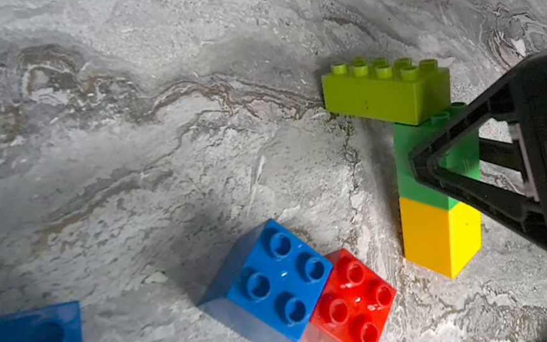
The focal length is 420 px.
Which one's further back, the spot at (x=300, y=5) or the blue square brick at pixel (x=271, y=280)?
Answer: the spot at (x=300, y=5)
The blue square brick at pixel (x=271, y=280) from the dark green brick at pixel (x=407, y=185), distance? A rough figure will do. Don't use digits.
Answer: ninety-three millimetres
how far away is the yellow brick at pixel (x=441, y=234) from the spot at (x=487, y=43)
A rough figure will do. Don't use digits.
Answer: two hundred fifteen millimetres
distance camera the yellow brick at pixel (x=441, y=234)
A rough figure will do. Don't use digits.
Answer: two hundred one millimetres
